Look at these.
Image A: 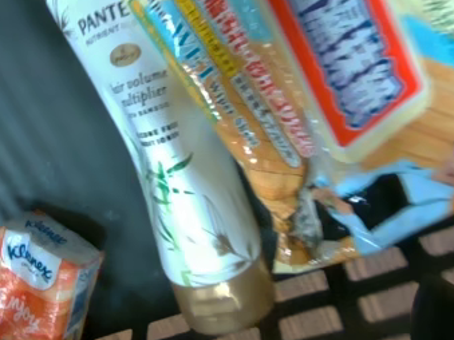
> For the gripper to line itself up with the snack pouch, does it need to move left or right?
left
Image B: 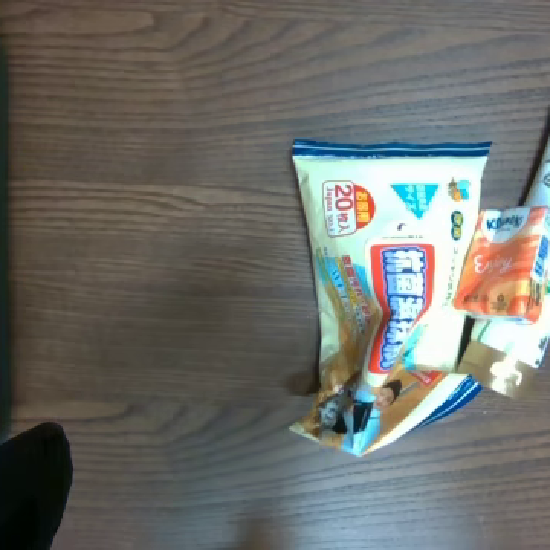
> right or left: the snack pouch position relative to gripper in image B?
right
